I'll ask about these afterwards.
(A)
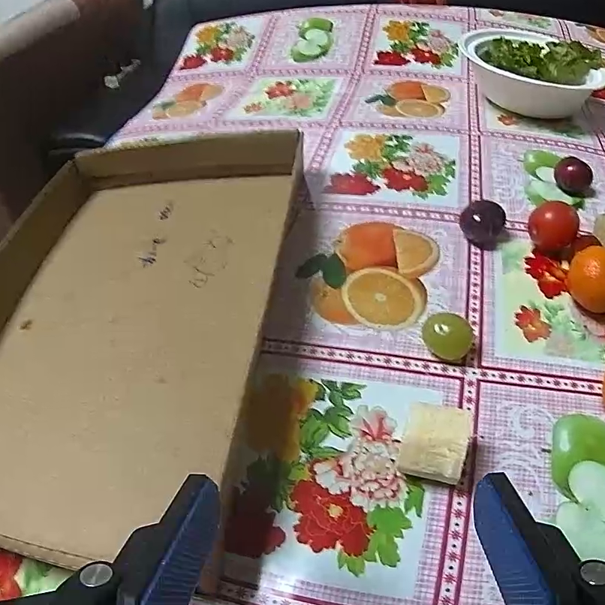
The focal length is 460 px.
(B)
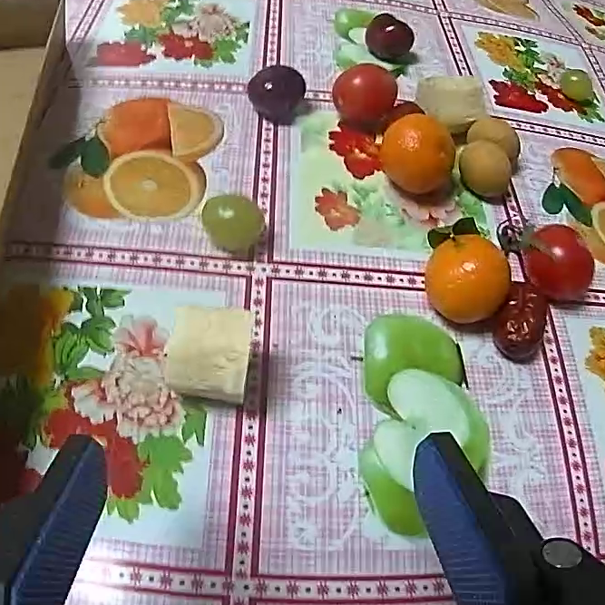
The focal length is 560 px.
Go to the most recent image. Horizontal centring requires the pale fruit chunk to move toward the right.
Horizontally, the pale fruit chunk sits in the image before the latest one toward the right.
